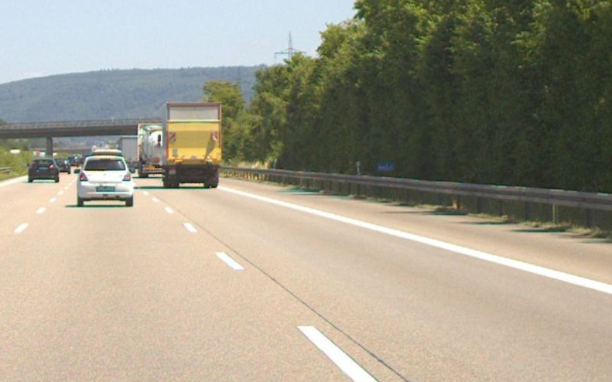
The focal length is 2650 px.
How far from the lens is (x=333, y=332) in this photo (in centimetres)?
2245

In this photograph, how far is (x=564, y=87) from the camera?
247 ft

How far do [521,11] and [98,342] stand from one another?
59.3m

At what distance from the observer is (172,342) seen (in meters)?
20.9

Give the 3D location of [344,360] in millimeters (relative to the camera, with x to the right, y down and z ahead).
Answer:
(282, 1233, 19441)

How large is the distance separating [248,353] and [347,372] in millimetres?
1808

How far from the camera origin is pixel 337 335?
22059mm

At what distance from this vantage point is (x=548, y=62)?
7642 cm

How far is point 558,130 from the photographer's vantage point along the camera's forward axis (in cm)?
7622

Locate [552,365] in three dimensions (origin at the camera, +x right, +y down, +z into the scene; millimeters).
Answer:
(1763, 1243, 19177)

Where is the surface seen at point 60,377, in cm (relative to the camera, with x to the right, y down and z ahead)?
(-166, 126, 1787)

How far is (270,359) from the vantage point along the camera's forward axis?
19.6 meters

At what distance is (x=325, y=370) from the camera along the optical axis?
18.6 meters

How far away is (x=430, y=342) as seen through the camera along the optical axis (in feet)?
69.3
